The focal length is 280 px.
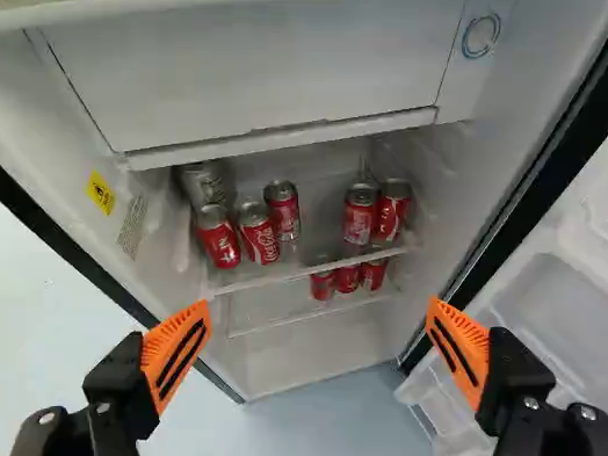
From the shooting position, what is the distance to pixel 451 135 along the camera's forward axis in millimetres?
365

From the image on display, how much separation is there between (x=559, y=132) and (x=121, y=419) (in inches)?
14.52

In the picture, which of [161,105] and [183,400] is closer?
[161,105]

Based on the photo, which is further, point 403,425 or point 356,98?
point 403,425

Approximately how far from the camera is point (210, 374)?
0.499m

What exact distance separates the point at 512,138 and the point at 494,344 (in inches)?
9.90

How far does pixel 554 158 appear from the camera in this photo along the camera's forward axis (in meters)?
0.250

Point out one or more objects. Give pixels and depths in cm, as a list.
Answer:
- white-lined fridge [29,108]: 18.7 cm

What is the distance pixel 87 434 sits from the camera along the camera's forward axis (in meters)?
0.100

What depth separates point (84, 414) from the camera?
105mm

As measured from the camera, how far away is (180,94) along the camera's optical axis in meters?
0.244

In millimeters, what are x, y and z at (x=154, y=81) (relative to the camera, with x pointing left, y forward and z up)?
(118, 232, 115)

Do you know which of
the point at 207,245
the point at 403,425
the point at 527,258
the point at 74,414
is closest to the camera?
the point at 74,414

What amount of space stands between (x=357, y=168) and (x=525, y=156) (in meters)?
0.427

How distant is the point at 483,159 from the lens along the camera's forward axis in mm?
321

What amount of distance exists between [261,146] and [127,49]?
0.433 ft

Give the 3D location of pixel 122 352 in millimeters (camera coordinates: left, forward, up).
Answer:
(81, 124, -56)

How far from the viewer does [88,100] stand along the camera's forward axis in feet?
0.755
